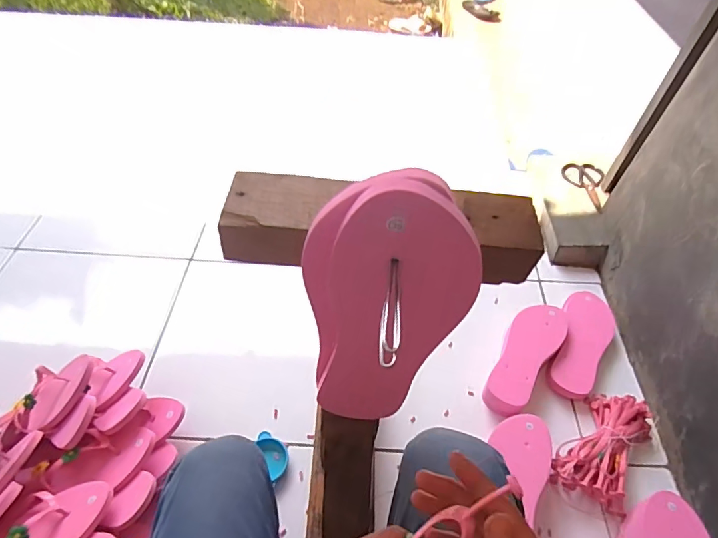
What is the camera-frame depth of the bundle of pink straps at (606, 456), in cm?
75.2
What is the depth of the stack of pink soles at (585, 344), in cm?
89.3
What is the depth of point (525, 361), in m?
0.84
